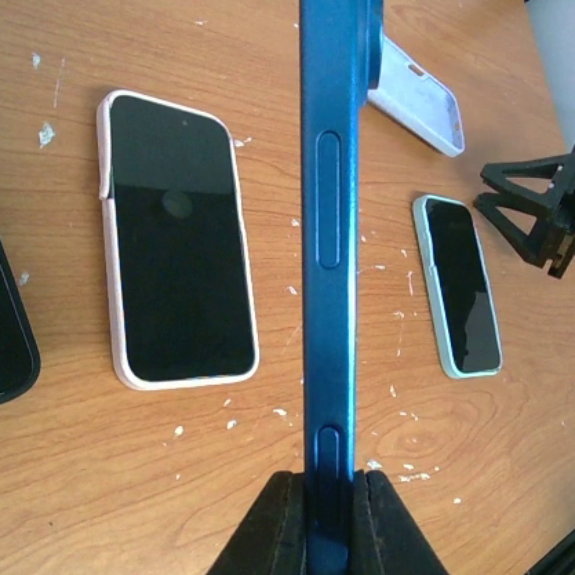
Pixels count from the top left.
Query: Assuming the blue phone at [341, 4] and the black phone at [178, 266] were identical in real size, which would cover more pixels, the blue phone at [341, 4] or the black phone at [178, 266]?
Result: The blue phone
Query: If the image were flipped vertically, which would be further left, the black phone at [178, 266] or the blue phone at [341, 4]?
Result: The black phone
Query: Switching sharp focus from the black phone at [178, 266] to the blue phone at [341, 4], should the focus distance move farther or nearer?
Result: Nearer
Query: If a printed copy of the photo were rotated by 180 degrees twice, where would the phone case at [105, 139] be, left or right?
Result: Left
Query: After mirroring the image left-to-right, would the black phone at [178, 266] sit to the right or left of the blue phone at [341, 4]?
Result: Right
